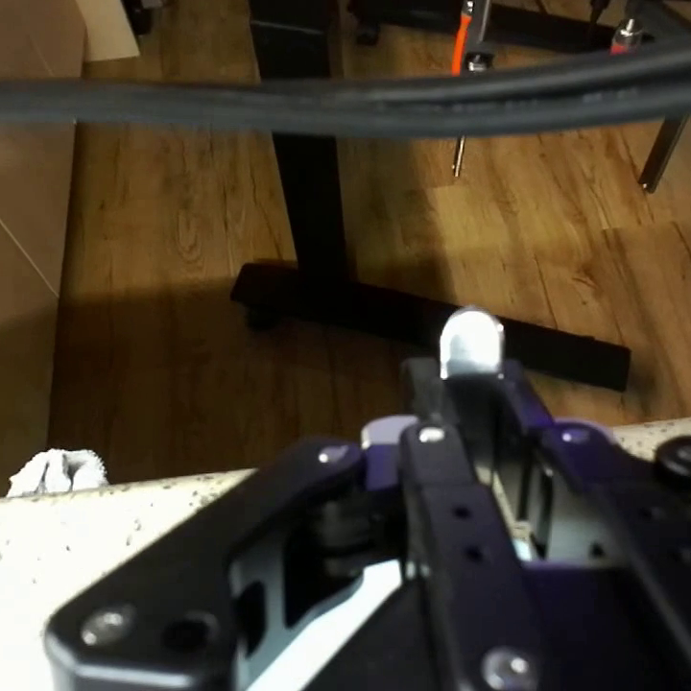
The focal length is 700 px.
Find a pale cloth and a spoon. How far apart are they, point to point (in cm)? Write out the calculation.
Pale cloth: pixel (59, 473), depth ~ 34.6 cm
Spoon: pixel (471, 343), depth ~ 16.3 cm
Difference in the image plane ~ 18.0 cm
Depth difference = 34.6 - 16.3 = 18.3 cm
Straight-line distance = sqrt(difference in the image plane**2 + depth difference**2) = sqrt(18.0**2 + 18.3**2) = 25.7 cm
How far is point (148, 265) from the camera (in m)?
1.32
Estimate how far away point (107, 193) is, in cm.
140.2
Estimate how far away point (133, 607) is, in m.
0.09
